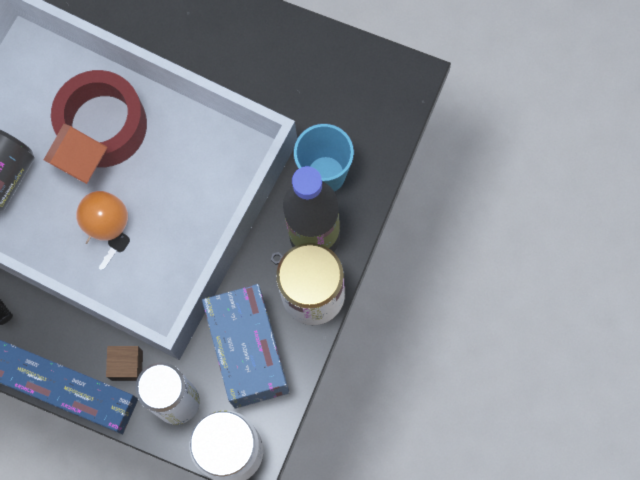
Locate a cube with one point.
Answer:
(75,153)

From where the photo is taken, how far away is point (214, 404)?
4.928 feet

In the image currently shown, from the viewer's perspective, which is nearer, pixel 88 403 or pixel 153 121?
pixel 88 403

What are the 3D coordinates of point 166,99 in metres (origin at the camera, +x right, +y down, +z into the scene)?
(-0.188, -0.172, 1.592)

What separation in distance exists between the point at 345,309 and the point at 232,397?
0.183m

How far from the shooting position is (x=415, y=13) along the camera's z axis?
228.1 cm

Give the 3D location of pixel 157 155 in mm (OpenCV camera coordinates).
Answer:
(-197, -102, 1575)

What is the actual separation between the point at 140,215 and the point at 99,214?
7.1 centimetres

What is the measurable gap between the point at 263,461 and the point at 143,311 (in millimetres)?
226

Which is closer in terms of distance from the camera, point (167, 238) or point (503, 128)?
point (167, 238)

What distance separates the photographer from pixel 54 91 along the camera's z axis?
159.9 centimetres

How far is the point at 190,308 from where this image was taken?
1454 mm

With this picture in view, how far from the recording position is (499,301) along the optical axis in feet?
7.058

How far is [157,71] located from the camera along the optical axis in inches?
61.05

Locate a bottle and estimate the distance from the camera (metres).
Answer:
[311,210], 1.373 metres

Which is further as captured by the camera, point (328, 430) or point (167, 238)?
point (328, 430)

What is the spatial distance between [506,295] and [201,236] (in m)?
0.760

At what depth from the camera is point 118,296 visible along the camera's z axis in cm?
153.4

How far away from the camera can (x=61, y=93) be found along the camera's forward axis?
154.7cm
